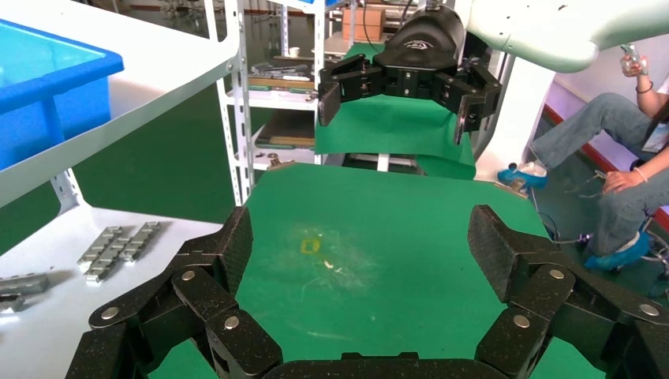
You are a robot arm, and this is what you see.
Now determine: pixel (449, 271) or pixel (468, 189), which is farther from the camera?
=> Pixel (468, 189)
How far from the camera would you say pixel (637, 248) is?
=> 1.74 m
How far from the camera would you say pixel (160, 133) is?
=> 2.93 m
Work out how far pixel (637, 248) is from pixel (449, 271).
=> 1.79 m
How much farther from the viewer is pixel (285, 124) than pixel (140, 227)?
=> 1.38 m
